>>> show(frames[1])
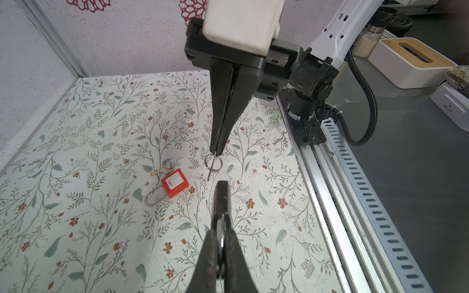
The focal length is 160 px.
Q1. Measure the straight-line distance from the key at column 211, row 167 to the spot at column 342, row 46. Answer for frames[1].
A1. roughly 34.0 cm

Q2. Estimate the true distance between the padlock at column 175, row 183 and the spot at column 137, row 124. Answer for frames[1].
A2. roughly 23.3 cm

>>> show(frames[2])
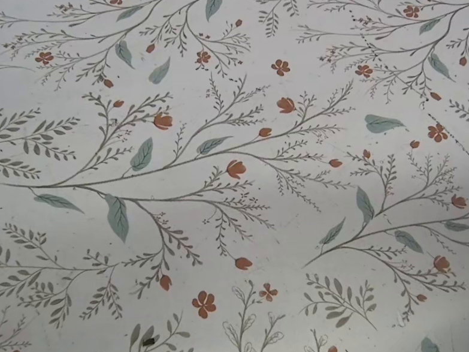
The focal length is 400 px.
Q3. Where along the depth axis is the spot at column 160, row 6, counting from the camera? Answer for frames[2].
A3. roughly 41.3 cm

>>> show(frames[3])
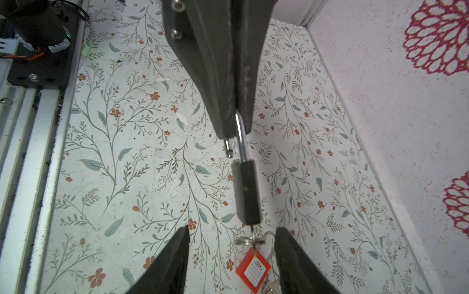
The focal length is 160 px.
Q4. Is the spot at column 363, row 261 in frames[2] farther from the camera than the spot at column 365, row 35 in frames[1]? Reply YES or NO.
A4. NO

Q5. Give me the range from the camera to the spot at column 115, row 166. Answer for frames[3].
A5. roughly 27.3 cm

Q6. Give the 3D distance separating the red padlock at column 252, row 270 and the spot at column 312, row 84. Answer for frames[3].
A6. roughly 51.7 cm

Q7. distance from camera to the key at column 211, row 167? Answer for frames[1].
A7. roughly 37.5 cm

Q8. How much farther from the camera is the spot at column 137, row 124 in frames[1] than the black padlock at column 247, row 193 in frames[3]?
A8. 39.3 cm

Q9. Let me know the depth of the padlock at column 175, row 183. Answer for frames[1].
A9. roughly 33.8 cm

